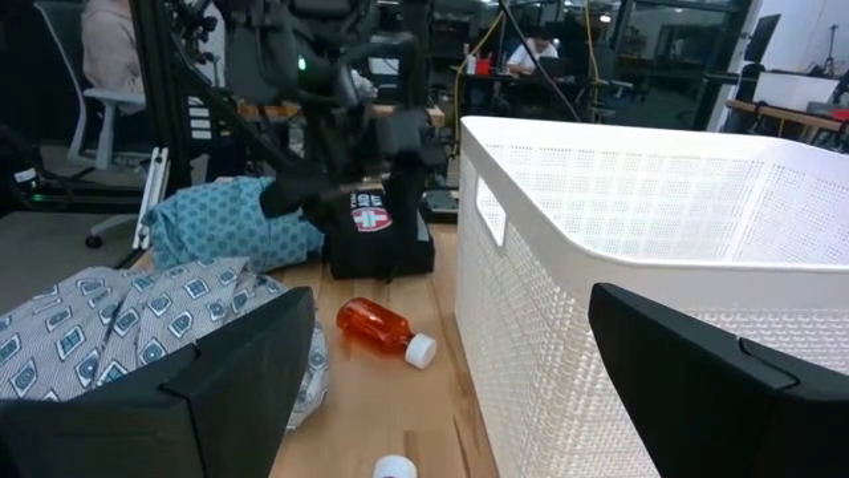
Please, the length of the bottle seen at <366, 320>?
10.4 cm

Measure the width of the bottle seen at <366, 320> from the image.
3.6 cm

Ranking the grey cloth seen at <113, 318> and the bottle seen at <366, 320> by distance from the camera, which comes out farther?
The bottle

